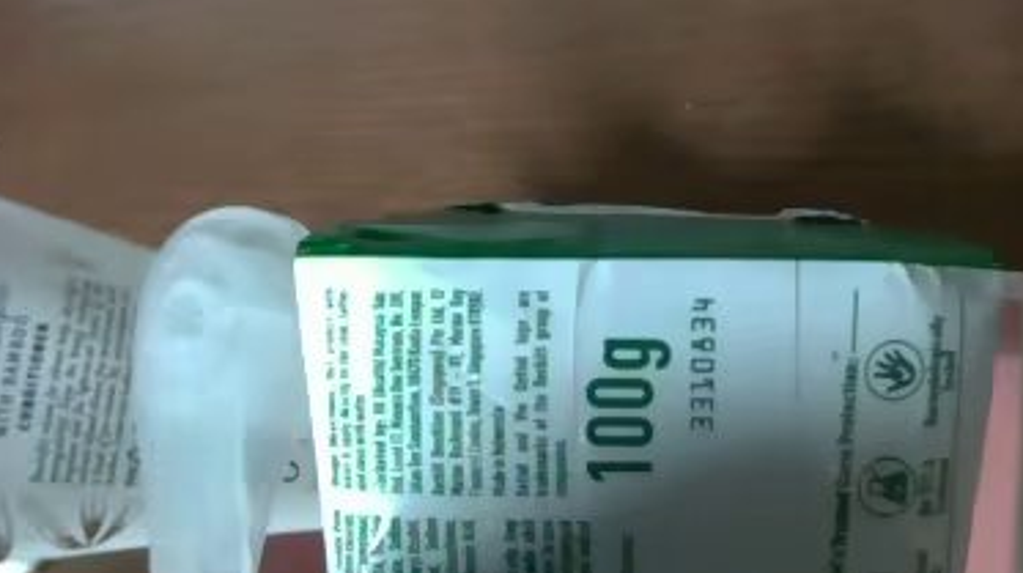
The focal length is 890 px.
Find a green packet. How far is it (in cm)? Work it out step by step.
Position in the image: (651, 404)
Edges: (329, 531), (970, 527)
Span in the image = sqrt((970 - 329)^2 + (531 - 527)^2) = 641 px
Actual span ≈ 5.0 cm
Distance = focal length * actual span / span in the image = 890 * 5.0 / 641 = 6.9 cm
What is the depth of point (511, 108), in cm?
32.0
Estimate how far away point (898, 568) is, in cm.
6.8
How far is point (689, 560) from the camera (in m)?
0.07
